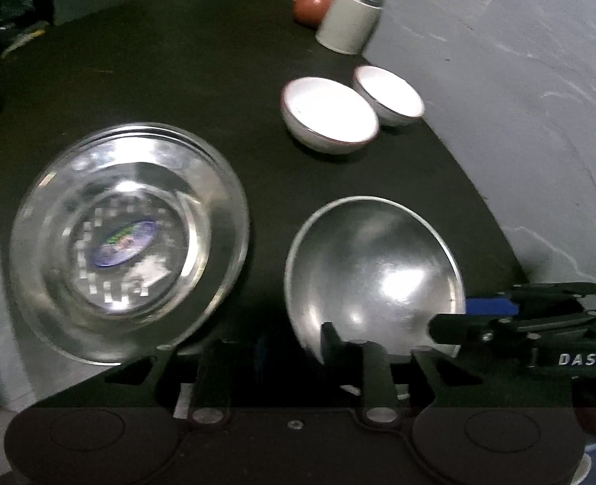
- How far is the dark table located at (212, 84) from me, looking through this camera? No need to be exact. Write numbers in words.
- Twenty-six centimetres.
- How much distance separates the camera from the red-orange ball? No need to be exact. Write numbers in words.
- Thirty-three centimetres.
